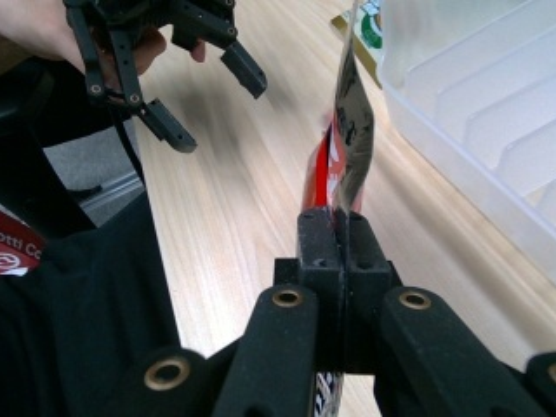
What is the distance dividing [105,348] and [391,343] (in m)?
0.295

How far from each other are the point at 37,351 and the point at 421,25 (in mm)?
369

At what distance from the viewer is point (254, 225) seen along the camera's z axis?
270 mm

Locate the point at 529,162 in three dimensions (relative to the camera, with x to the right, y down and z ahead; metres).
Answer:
(0.134, -0.024, 0.195)

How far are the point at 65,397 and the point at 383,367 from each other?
0.293 meters

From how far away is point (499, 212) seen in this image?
192 millimetres

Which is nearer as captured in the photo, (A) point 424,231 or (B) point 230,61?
(A) point 424,231

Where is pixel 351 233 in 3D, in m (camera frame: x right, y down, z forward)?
(0.018, 0.006, 0.090)

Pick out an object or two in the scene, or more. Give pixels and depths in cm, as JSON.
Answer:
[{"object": "packet", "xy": [343, 131], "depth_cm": 9.4}]

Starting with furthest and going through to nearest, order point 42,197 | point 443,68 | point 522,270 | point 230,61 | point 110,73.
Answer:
point 42,197 → point 230,61 → point 110,73 → point 443,68 → point 522,270

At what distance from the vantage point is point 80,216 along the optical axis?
51.5cm

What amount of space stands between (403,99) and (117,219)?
0.907 ft

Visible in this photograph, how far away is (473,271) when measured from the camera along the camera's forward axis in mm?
206

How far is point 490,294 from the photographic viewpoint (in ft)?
0.646

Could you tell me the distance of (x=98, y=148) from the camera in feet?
5.131

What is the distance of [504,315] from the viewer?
0.189m

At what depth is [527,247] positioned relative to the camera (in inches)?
7.33

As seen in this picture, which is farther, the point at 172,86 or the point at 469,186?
the point at 172,86
